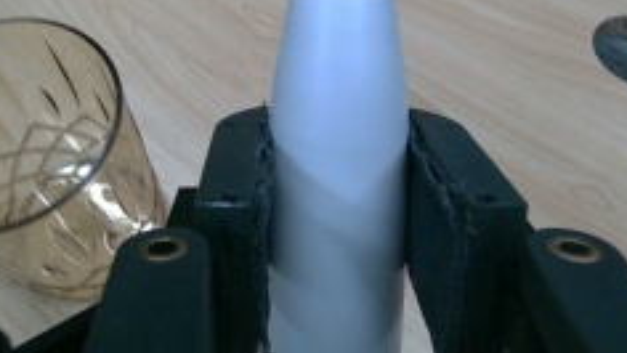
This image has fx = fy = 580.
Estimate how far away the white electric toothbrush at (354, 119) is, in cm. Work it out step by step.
Physical span ≈ 2.2 cm
Edges: (269, 118), (407, 120)
Span in pixels = √((407 - 269)² + (120 - 118)²) = 138 px
Distance = focal length · physical span / span in pixels = 580 · 2.2 / 138 = 9.2 cm
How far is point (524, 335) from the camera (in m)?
0.071
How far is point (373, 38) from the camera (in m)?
0.088
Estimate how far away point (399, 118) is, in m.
0.092
